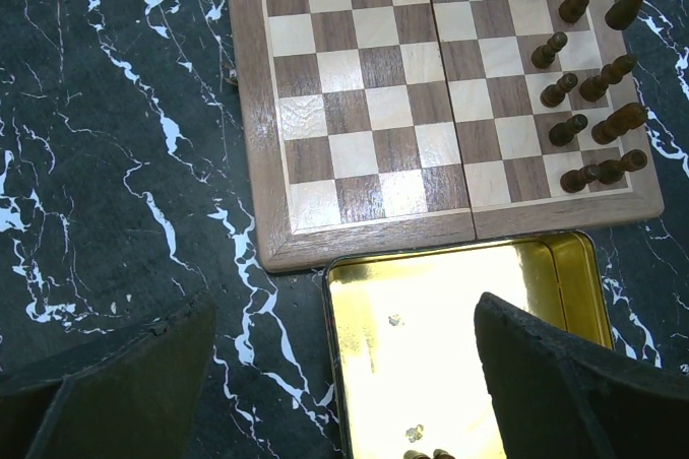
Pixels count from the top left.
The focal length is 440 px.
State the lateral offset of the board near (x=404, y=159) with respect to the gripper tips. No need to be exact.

Right by 4 centimetres

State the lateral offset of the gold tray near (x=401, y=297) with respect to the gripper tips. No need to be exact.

Right by 4 centimetres

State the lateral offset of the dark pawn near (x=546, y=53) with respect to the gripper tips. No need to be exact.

Right by 14 centimetres

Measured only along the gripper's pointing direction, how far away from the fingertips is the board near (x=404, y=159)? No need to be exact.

15 centimetres

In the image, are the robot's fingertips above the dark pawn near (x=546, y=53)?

No

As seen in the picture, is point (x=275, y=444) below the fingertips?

Yes

